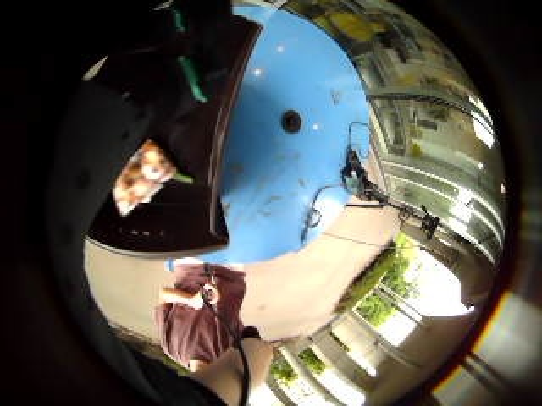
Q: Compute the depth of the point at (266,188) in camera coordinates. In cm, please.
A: 38.9
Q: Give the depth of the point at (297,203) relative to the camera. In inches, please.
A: 18.4
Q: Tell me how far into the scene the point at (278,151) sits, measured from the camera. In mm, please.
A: 362
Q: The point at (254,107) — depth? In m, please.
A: 0.289
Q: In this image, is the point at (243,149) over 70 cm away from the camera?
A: No.
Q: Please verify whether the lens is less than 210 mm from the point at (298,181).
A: No.
